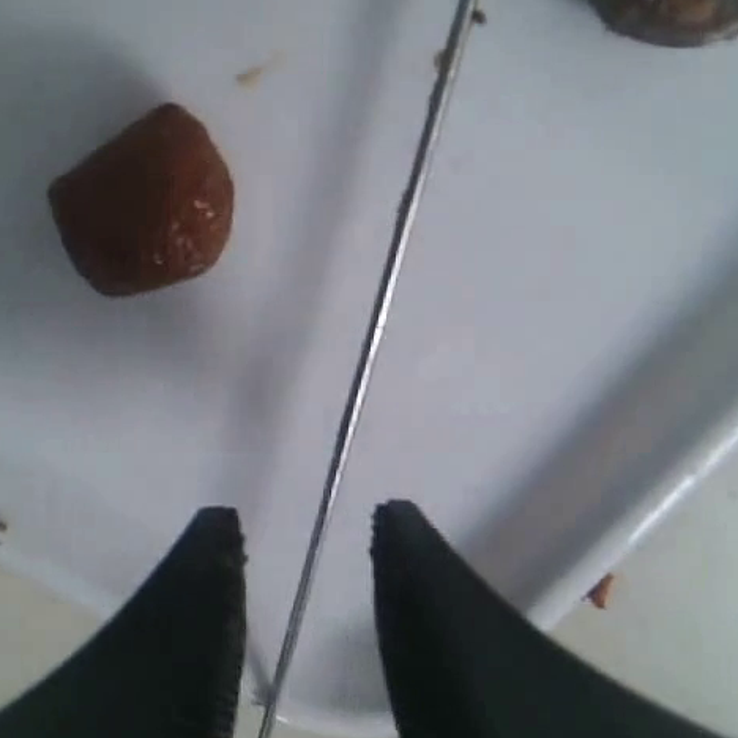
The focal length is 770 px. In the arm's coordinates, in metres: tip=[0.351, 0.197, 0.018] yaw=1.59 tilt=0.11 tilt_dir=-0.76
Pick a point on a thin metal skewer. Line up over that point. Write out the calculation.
Thin metal skewer: pixel (461, 26)
Going straight down, the gripper lands at: (312, 474)
Gap right in the image ≈ 0.019 m
Gap up in the image ≈ 0.077 m
Image right, in the arm's axes = (cos(yaw), sin(yaw)) = (cos(1.59), sin(1.59)) = (-0.019, 1.000)
Image up, in the arm's axes = (-sin(yaw), cos(yaw)) = (-1.000, -0.019)
Move = gap right × image right + gap up × image up = 0.019 × (-0.019, 1.000) + 0.077 × (-1.000, -0.019) = (-0.077, 0.018) m
Target = tip + move = (0.351, 0.197) + (-0.077, 0.018) = (0.274, 0.215) m
Distance to move = √((-0.077)² + 0.018²) = 0.079 m
Lined up before moving (within 0.02 m)? 0.079 ≥ 0.02, so no
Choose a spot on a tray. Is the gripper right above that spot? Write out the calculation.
Tray: pixel (598, 314)
Going straight down, the gripper lands at: (312, 474)
Gap right in the image ≈ 0.047 m
Gap up in the image ≈ 0.033 m
Image right, in the arm's axes = (cos(yaw), sin(yaw)) = (cos(1.59), sin(1.59)) = (-0.019, 1.000)
Image up, in the arm's axes = (-sin(yaw), cos(yaw)) = (-1.000, -0.019)
Move = gap right × image right + gap up × image up = 0.047 × (-0.019, 1.000) + 0.033 × (-1.000, -0.019) = (-0.034, 0.046) m
Target = tip + move = (0.351, 0.197) + (-0.034, 0.046) = (0.317, 0.243) m
Distance to move = √((-0.034)² + 0.046²) = 0.057 m
Lined up (within 0.02 m)? 0.057 ≥ 0.02, so no
